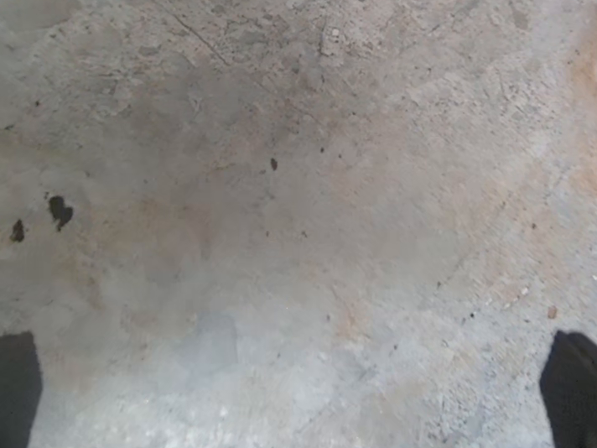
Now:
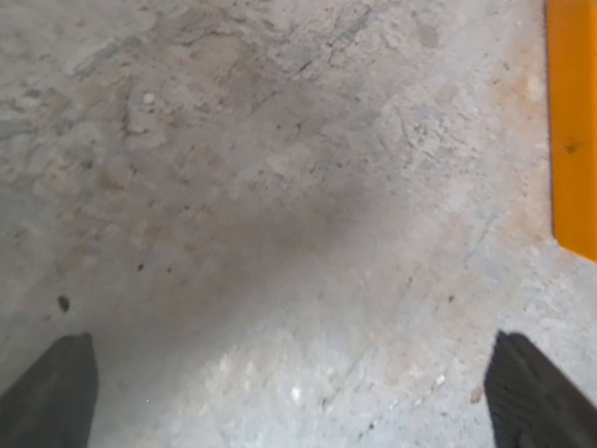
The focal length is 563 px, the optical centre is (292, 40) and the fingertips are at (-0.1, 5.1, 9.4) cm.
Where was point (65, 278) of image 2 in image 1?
[276, 146]
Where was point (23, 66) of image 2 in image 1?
out of view
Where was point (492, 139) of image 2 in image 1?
[566, 106]
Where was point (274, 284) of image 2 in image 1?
[408, 183]
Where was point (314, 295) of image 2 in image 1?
[435, 199]
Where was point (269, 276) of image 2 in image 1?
[405, 176]
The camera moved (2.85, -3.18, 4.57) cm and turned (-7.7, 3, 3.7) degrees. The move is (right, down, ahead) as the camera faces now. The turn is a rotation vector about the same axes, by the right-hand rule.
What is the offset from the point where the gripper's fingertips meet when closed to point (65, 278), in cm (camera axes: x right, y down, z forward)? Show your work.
Match in image 1: (276, 146)
Lens distortion: small
With the camera's turn undone = (276, 146) rotated by (7.7, -3, -3.7) degrees = (251, 71)
Shift in y = 71 - 278 = -207 px
Pixels from centre = 71 - 40 = 31 px
Depth = (focal length * move down - pixels from centre * move ahead) / shift = (563 * (-3.18) - 31 * 4.57) / (-207) = (-1790.34 - 141.67) / (-207) = -1932.01 / (-207) = 9.3 cm
Right of the camera ≈ -3.7 cm
Down from the camera ≈ 3.7 cm
Offset = (right, down, depth) - fingertips = (-3.7, 3.7, 9.3) - (-0.1, 5.1, 9.4) = (-3.6, -1.4, -0.1) cm
Between the fingers? maybe
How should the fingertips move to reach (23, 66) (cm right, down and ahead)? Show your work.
Match in image 1: out of view, so can't triangulate
Estimated depth ≈ 9.3 cm
Right of the camera = (x - centre x) * depth / focal length = (23 - 292) * 9.3 / 563 = -4.4 cm
Down from the camera = (y - centre y) * depth / focal length = (66 - 40) * 9.3 / 563 = 0.4 cm
Offset = (right, down, depth) - fingertips = (-4.4, 0.4, 9.3) - (-0.1, 5.1, 9.4) = (-4.3, -4.7, -0.1) cm
Between the fingers? no
